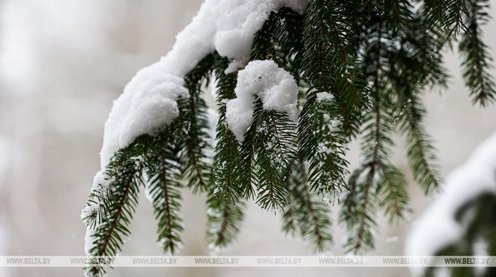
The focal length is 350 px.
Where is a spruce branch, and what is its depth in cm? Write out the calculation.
Position in the image: (195, 129)
Edges: (194, 192), (201, 60)
Size in pixels = sqrt((201 - 194)^2 + (192 - 60)^2) = 132 px
Physical size: about 11.0 cm
Depth = focal length * physical size / size in pixels = 350 * 11.0 / 132 = 29.2 cm
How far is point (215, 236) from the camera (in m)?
0.365
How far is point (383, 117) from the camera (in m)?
0.324
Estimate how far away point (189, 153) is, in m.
0.285
